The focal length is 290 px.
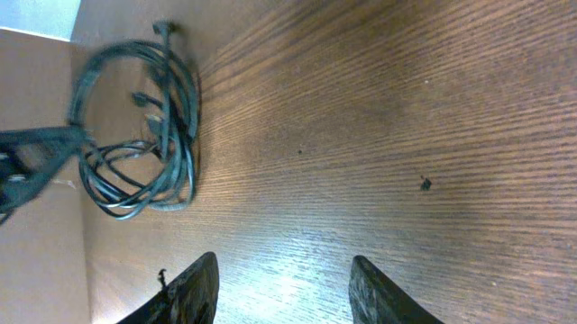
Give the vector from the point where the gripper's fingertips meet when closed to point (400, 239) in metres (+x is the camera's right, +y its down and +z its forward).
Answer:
(0.053, 0.002, 0.040)

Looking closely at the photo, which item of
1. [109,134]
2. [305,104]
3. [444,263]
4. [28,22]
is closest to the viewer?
[444,263]

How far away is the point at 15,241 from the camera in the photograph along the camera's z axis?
72.4 cm

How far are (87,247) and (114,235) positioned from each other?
308 mm

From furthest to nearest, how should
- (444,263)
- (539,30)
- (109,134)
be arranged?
1. (109,134)
2. (444,263)
3. (539,30)

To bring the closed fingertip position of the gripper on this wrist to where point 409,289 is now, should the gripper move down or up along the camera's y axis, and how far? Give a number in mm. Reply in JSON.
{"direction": "down", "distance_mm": 24}

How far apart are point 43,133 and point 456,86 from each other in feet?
1.05

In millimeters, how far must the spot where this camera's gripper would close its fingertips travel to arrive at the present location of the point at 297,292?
104

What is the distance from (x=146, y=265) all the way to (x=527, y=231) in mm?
436

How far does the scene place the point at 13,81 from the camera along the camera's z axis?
2.494 feet

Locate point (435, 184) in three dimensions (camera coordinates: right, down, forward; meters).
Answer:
(0.063, 0.010, 0.123)

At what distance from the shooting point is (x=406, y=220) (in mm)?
132

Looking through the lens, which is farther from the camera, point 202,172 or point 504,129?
point 202,172

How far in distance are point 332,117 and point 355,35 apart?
0.142ft

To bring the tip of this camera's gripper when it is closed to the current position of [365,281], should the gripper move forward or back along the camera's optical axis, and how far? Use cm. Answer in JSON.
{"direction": "back", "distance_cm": 1.8}

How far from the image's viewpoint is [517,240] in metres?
0.10

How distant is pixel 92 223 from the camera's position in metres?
0.70

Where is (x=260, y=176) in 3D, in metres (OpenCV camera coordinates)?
(-0.018, 0.011, 0.210)

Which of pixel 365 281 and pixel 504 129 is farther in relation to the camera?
pixel 504 129

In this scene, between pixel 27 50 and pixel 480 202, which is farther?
pixel 27 50

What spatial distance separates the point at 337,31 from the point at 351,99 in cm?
3.9

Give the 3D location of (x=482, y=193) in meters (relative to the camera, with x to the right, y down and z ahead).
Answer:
(0.075, 0.013, 0.110)

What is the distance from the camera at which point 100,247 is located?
0.64 metres

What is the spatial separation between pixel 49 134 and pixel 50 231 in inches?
27.09

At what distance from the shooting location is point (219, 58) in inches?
9.65

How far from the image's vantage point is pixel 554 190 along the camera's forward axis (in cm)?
9.5

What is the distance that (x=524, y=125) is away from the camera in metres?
0.10
